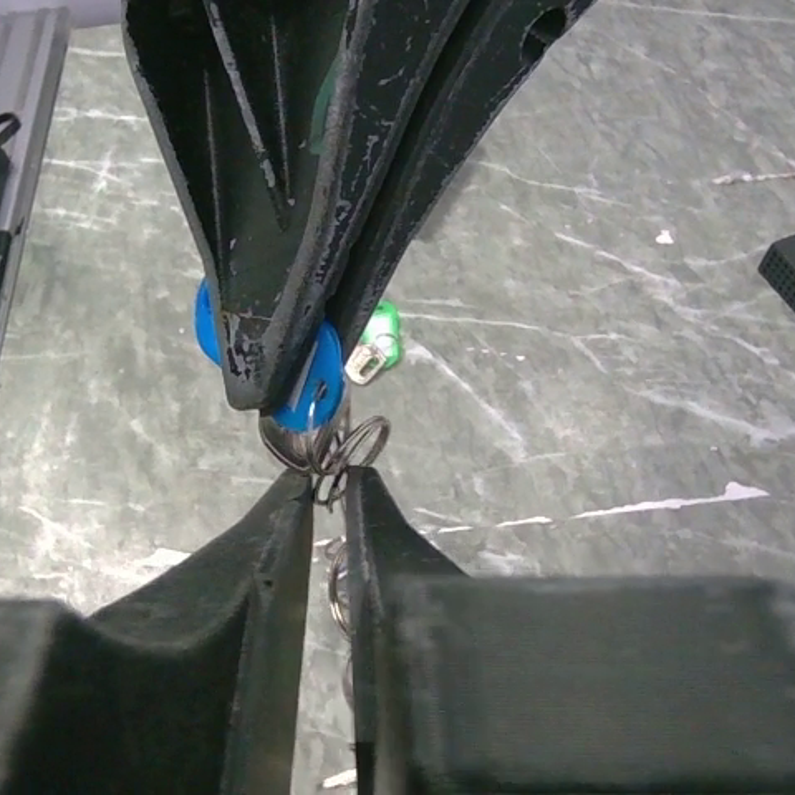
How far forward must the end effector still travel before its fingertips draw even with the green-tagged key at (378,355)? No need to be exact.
21 centimeters ahead.
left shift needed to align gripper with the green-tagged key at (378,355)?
Nope
